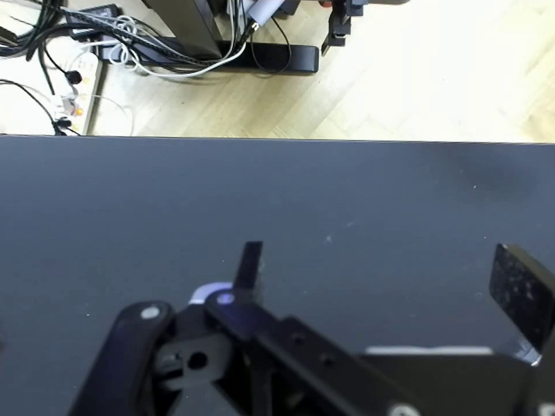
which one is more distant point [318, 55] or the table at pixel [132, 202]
point [318, 55]
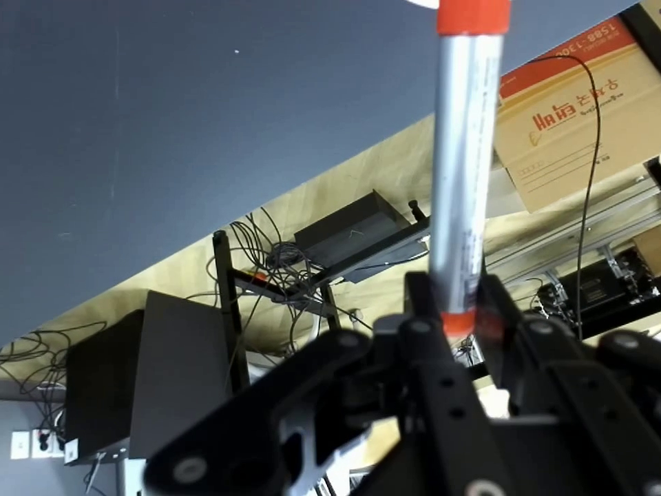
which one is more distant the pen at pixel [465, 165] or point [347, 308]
point [347, 308]
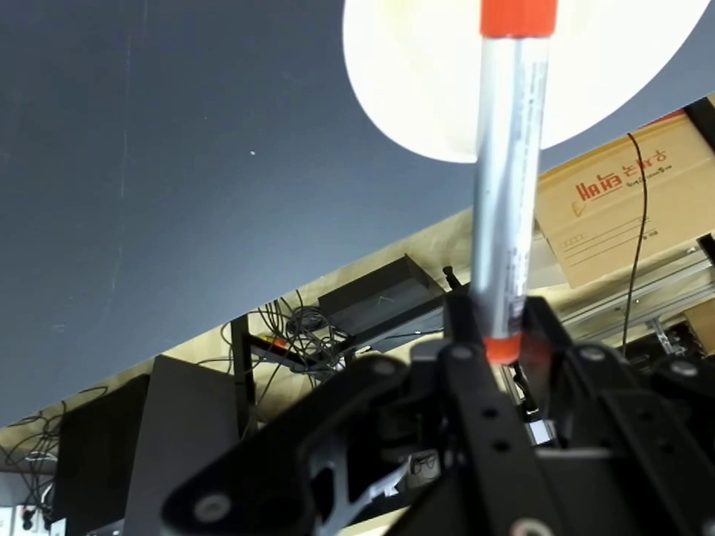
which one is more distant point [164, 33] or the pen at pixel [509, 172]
point [164, 33]
